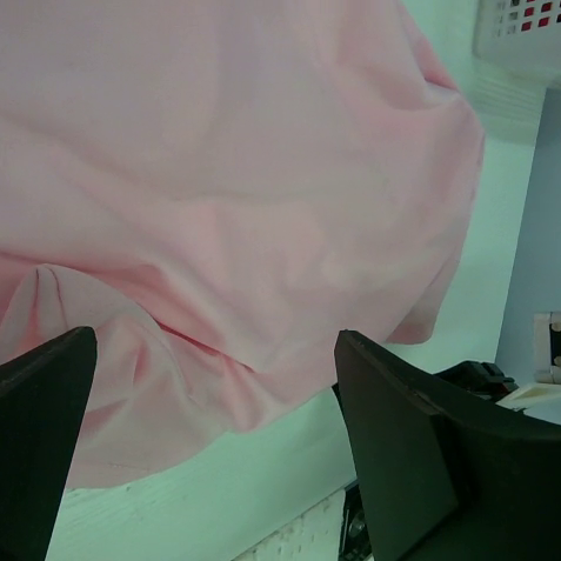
1. Down or up in the picture: which way must the pink cloth @ (220, 181) go to end up at the white basket @ (545, 38)?
up
2. In the photo, does the white basket @ (545, 38) need to be moved right or left to come in line with the stationary gripper?
left
3. With the pink cloth @ (220, 181) as reference, answer right or left: where is the white basket @ (545, 38) in the image?
right
